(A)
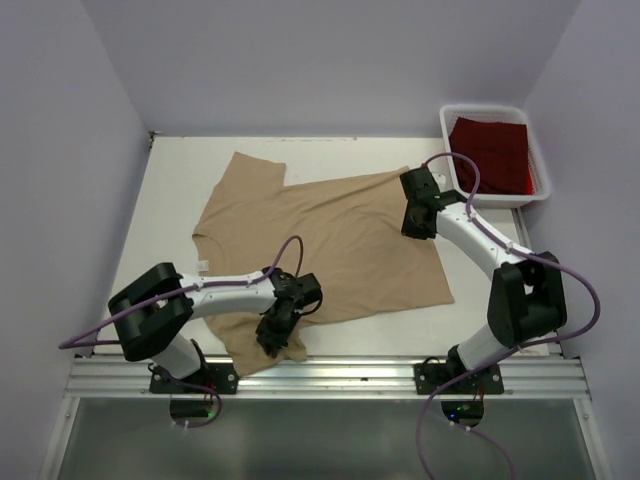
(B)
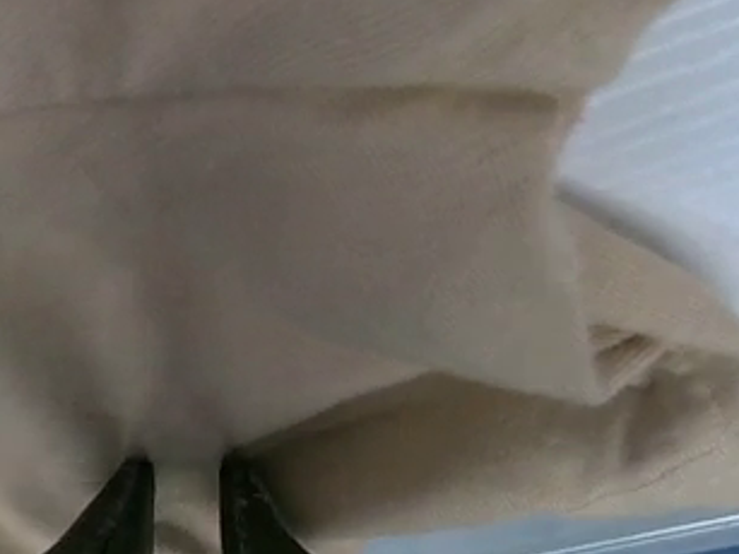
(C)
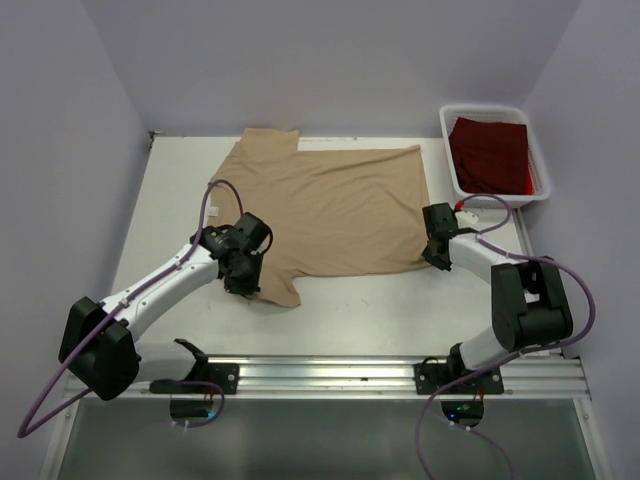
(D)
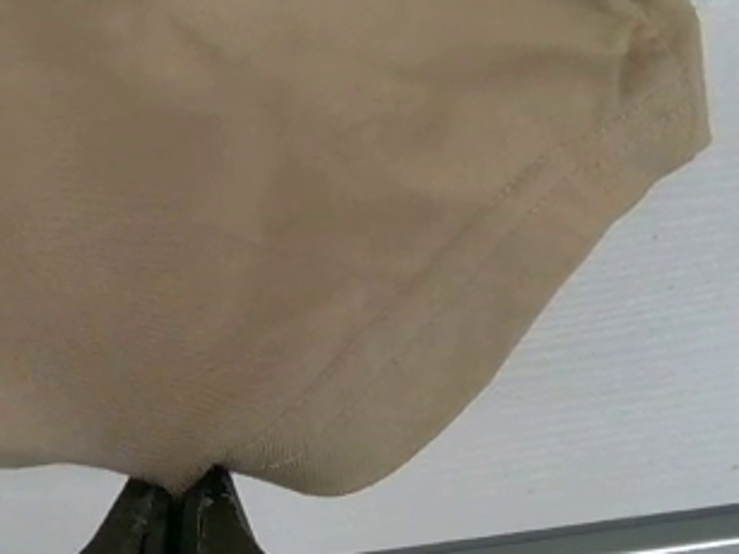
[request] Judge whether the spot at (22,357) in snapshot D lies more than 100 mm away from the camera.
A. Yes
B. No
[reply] A
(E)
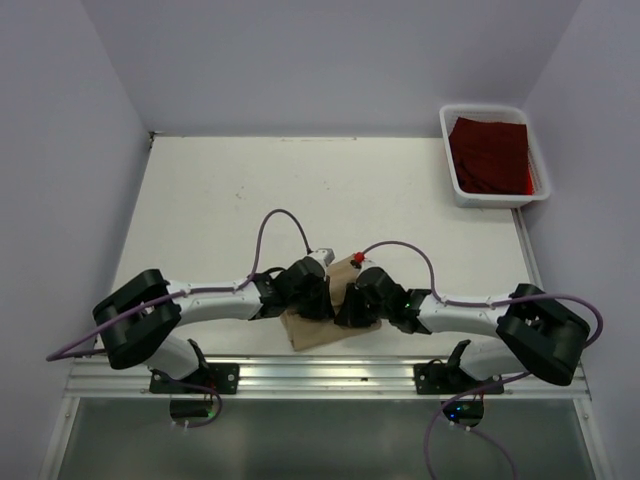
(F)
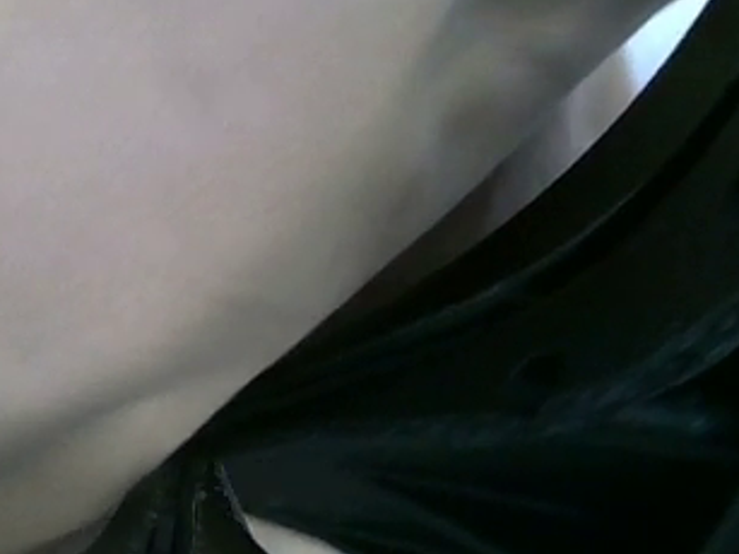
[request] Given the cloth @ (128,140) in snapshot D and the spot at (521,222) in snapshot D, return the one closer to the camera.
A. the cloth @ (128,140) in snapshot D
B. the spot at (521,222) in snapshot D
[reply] A
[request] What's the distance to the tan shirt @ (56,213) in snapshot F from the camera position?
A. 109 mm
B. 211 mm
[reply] A
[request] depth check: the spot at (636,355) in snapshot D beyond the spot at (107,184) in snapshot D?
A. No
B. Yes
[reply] B
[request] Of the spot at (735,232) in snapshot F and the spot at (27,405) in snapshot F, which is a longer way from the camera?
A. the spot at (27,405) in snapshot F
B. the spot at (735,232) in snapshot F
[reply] A
